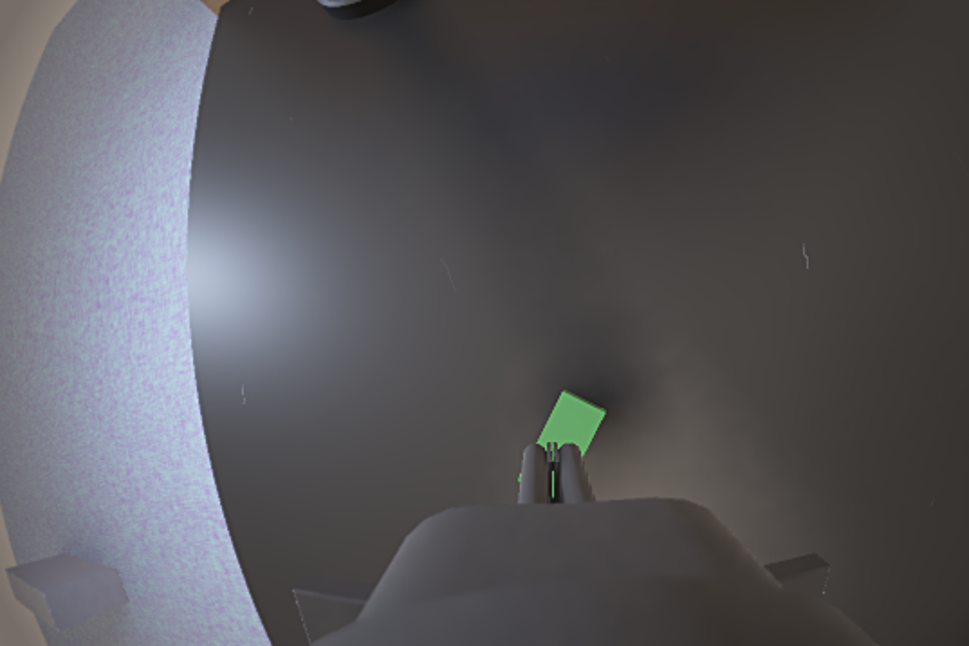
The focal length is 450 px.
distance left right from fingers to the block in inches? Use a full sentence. To be in line with the block, the fingertips should slide 0.4 inches right.
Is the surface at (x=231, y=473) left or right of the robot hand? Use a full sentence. Compared with the jaws, the surface at (x=231, y=473) is off to the left.
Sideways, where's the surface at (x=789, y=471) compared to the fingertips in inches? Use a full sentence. Seen from the wrist camera, the surface at (x=789, y=471) is offset from the fingertips by 4.9 inches right.
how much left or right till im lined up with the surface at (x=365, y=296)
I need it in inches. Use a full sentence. The off-center distance of the surface at (x=365, y=296) from the gripper centerline is 3.9 inches left.
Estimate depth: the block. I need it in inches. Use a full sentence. Along the camera's viewing axis, the block is 7.9 inches out.
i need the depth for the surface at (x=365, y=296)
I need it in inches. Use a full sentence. The camera sees the surface at (x=365, y=296) at a depth of 9.1 inches.
